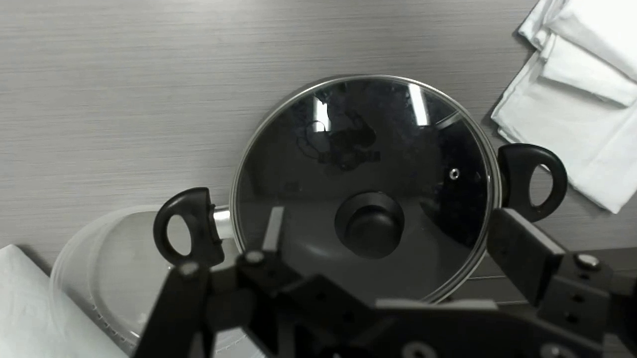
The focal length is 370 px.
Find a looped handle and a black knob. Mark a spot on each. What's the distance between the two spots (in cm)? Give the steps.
Looped handle: pixel (515, 174), depth ≈ 32.6 cm
Black knob: pixel (374, 231), depth ≈ 28.7 cm
Offset across the image ≈ 13.9 cm
Depth offset = 32.6 - 28.7 = 3.9 cm
Straight-line distance = √(offset across the image² + depth offset²) = √(13.9² + 3.9²) = 14.4 cm
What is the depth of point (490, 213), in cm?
32.0
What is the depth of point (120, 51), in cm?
39.0
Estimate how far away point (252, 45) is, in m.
0.393
